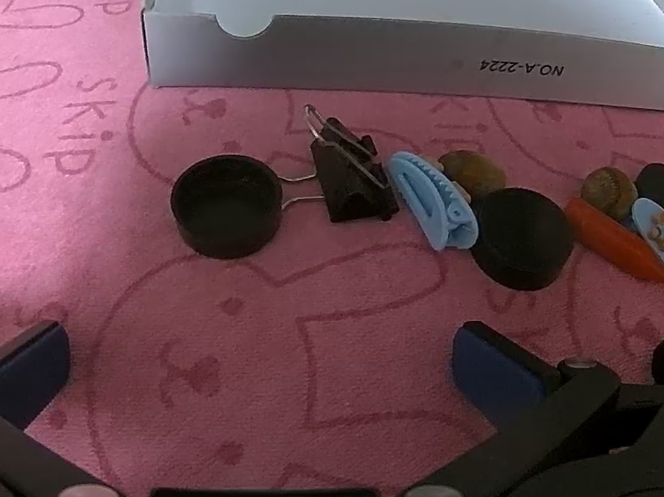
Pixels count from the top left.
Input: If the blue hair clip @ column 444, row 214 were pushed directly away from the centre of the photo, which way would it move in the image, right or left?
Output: right
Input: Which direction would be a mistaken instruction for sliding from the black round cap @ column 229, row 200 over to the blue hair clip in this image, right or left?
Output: left
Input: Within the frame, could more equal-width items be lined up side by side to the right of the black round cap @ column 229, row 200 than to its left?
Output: yes
